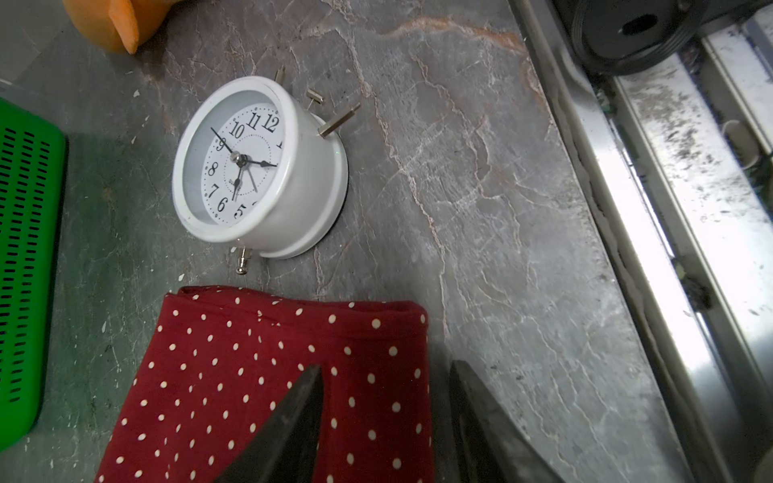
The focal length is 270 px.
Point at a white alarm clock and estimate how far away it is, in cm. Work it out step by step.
Position in the image: (261, 170)
Opposite edges: (179, 144), (346, 189)
Size in the image = sqrt((346 - 179)^2 + (189 - 144)^2) = 173 px
Real size: about 9.4 cm
Distance = focal length * real size / size in the image = 270 * 9.4 / 173 = 14.7 cm
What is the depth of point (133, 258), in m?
0.23
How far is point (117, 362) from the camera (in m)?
0.22
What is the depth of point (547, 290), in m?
0.12
